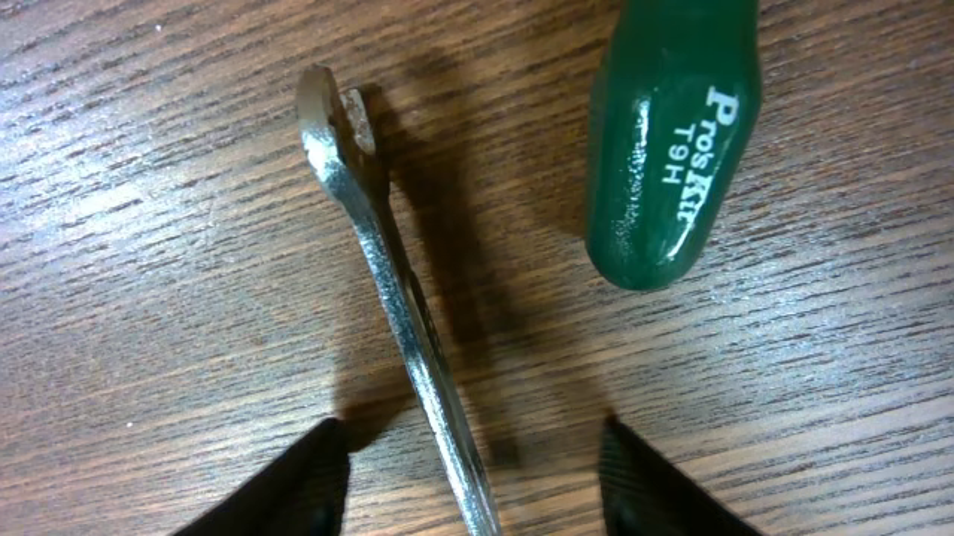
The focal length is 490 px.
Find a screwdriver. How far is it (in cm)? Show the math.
Location: (677, 87)
Edges: (589, 140), (744, 147)
Size in the image = √((744 - 589)² + (147 - 140)²) = 155 px
Real size ≈ 1.9 cm
Depth = focal length × real size / size in the image = 490 × 1.9 / 155 = 6.0 cm
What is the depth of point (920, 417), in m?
0.092
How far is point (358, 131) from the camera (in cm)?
7.4
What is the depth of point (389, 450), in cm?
9.9
